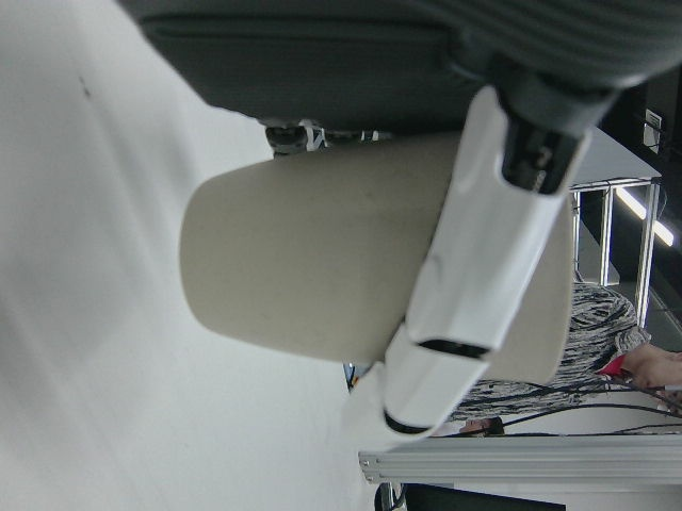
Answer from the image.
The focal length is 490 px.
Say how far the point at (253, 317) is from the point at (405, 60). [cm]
7.9
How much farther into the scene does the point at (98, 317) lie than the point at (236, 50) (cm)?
12.9
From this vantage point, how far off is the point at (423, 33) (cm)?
8.5
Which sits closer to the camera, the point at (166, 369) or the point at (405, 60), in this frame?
point at (405, 60)
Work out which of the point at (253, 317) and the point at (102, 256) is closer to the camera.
point at (253, 317)
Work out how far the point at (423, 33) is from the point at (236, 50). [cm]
3.6
